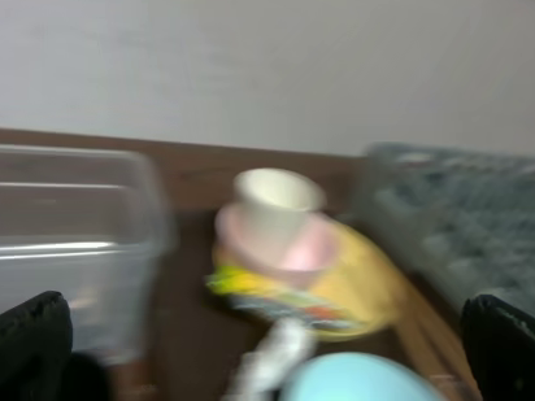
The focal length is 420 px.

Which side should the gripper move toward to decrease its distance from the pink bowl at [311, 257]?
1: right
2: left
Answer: 1
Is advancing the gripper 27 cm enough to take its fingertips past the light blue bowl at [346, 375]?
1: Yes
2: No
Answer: 1
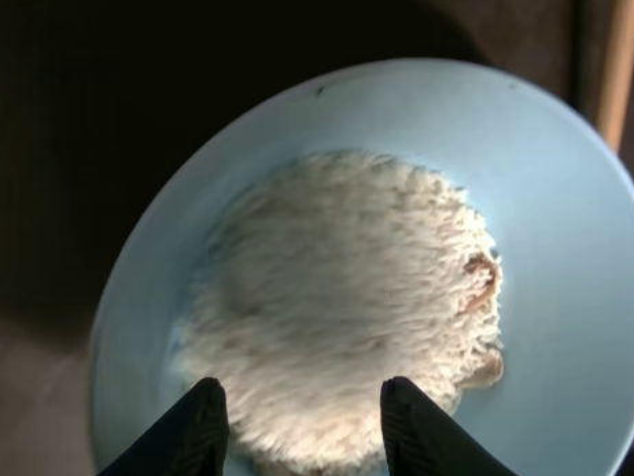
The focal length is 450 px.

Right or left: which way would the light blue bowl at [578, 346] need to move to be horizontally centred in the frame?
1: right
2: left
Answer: 2
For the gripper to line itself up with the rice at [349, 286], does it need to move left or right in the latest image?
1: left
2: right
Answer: 2
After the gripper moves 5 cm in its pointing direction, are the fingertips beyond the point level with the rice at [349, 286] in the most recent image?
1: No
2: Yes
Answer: 2
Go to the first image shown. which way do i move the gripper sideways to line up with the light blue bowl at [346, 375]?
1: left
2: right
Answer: 2
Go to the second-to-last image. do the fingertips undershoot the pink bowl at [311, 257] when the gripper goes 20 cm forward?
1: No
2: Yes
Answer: 2
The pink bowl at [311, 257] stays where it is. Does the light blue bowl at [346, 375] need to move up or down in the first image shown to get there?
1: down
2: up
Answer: 2
